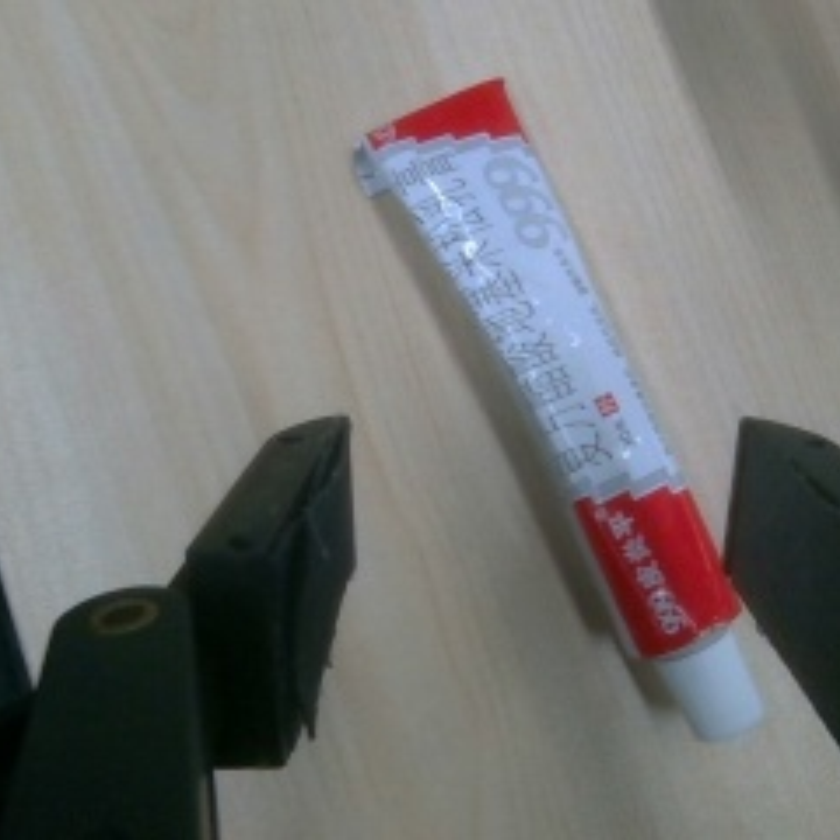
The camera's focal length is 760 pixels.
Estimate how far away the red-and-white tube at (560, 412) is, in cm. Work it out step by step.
Physical span ≈ 12.7 cm
Opposite edges: (422, 110), (711, 740)
Span in pixels = √((711 - 422)² + (740 - 110)²) = 693 px
Depth = focal length × physical span / span in pixels = 760 × 12.7 / 693 = 13.9 cm
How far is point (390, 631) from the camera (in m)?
0.144
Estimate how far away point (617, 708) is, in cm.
14.5
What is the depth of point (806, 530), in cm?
8.2
